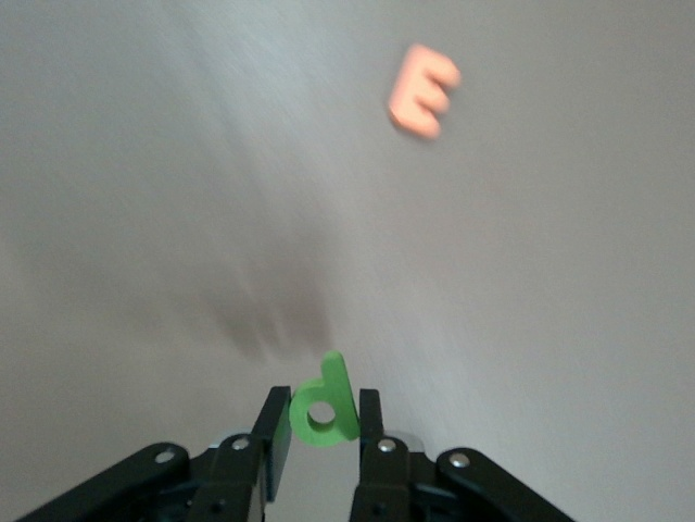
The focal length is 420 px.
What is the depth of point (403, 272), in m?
0.19
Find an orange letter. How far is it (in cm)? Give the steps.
Position in the image: (418, 97)
Opposite edges: (408, 128), (438, 54)
Apparent size = sqrt((438 - 408)^2 + (128 - 54)^2) = 80 px
Physical size: about 3.4 cm
Depth = focal length * physical size / apparent size = 420 * 3.4 / 80 = 17.9 cm
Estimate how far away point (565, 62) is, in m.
0.19
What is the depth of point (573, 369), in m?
0.21
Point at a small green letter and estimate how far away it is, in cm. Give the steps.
Position in the image: (331, 388)
Opposite edges: (290, 408), (351, 393)
Apparent size = sqrt((351 - 290)^2 + (408 - 393)^2) = 63 px
Physical size: about 2.1 cm
Depth = focal length * physical size / apparent size = 420 * 2.1 / 63 = 14.0 cm
